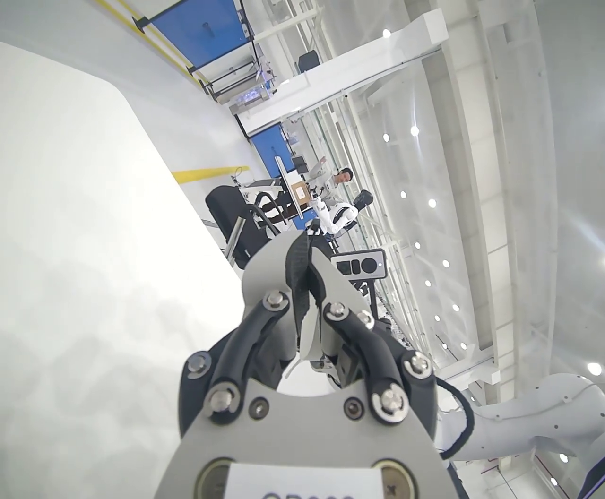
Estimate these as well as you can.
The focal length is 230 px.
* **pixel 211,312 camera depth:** 35.6 centimetres.
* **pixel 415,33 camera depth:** 278.0 centimetres.
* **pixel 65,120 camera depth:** 23.4 centimetres.
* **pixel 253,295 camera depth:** 9.7 centimetres.
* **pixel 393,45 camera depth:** 320.4 centimetres.
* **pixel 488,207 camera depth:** 329.2 centimetres.
